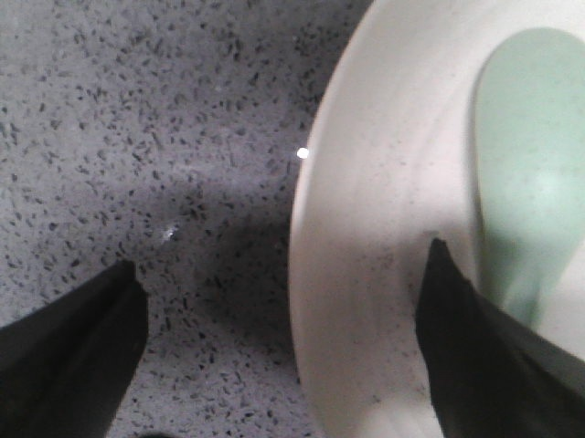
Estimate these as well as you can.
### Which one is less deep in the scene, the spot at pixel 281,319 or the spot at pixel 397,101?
The spot at pixel 397,101

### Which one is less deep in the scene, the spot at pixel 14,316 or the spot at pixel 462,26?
The spot at pixel 462,26

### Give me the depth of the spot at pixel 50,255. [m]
0.140 meters

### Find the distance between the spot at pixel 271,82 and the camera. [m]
0.133 meters

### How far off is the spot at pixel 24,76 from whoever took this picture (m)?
0.136 meters

